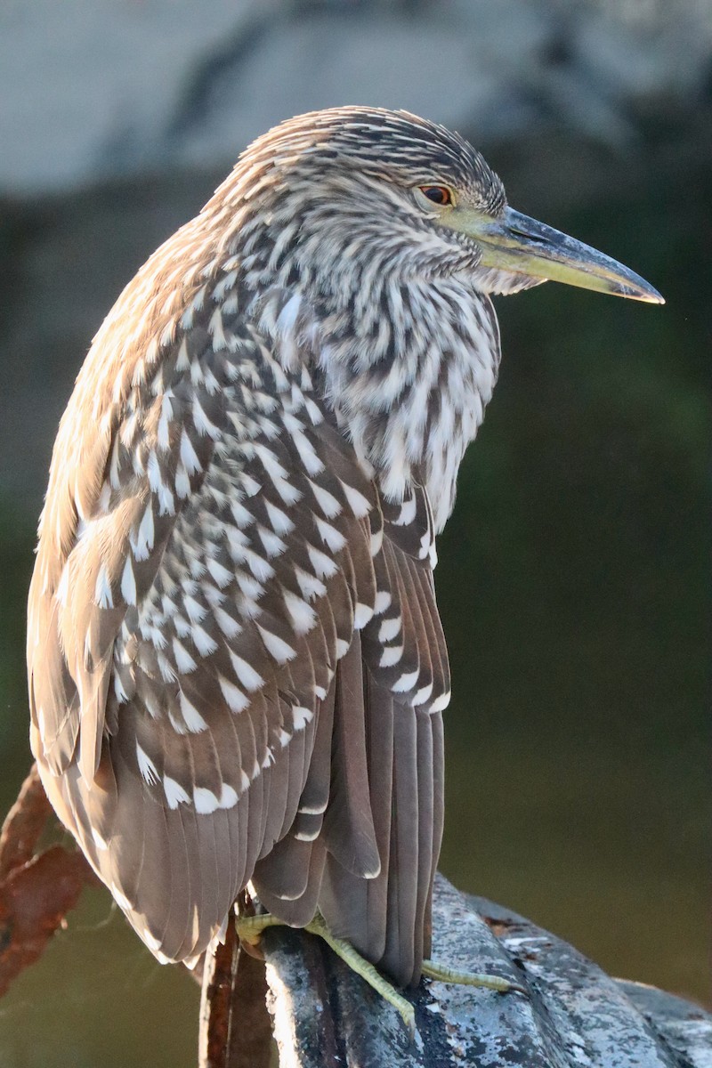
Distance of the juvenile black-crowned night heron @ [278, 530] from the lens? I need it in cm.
~67.1 cm.

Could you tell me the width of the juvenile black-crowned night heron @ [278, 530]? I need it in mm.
~156 mm.

